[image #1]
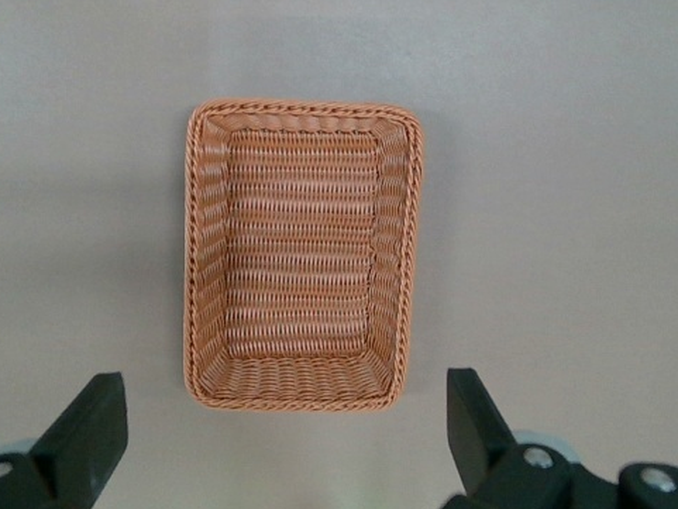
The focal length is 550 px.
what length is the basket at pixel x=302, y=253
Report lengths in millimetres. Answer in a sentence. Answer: Measured along its longest side, the basket at pixel x=302, y=253 is about 340 millimeters.
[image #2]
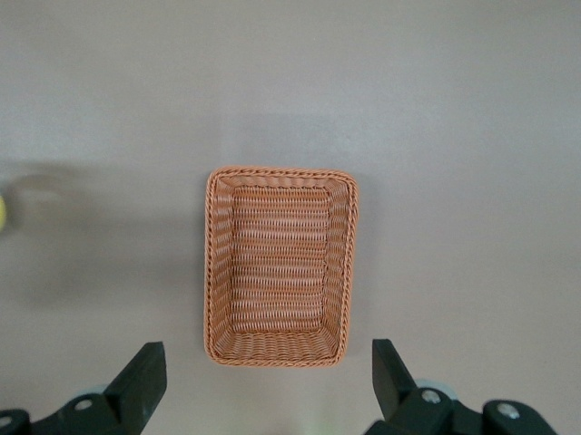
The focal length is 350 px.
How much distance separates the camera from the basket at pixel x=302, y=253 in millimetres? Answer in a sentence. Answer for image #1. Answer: The basket at pixel x=302, y=253 appears at a camera distance of 638 millimeters.
